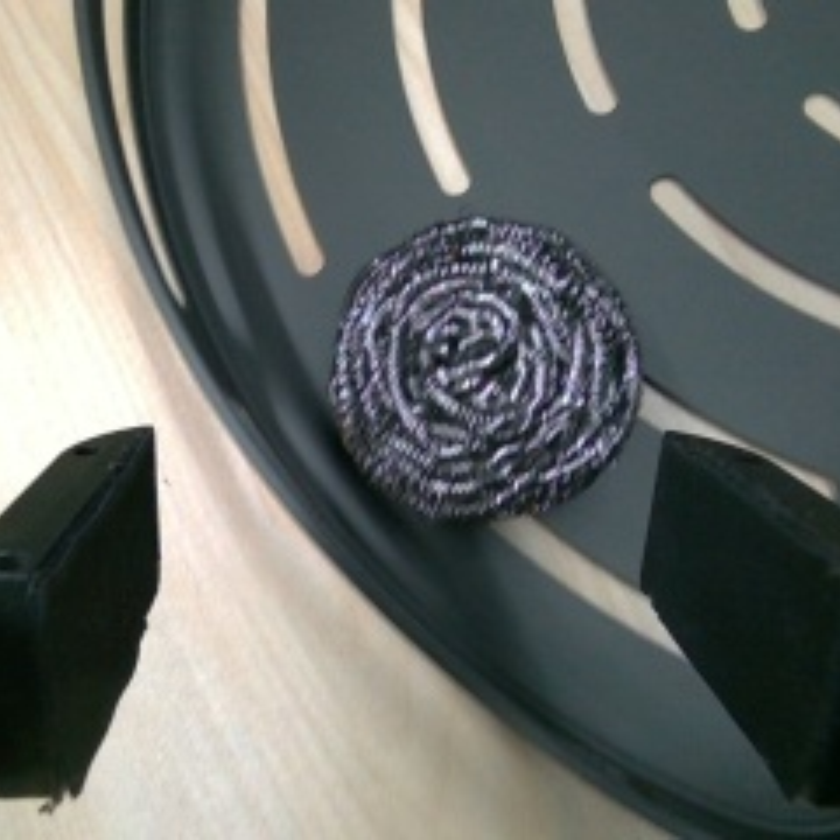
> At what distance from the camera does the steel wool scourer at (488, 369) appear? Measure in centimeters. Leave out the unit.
13.6
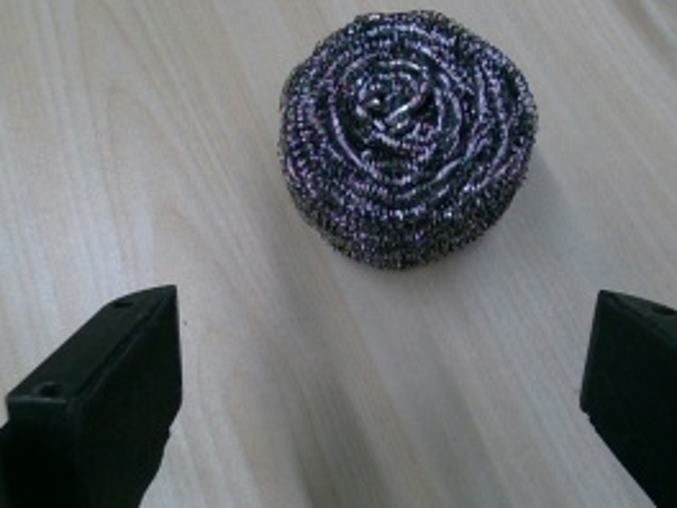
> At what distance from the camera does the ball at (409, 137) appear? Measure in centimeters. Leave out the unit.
11.8
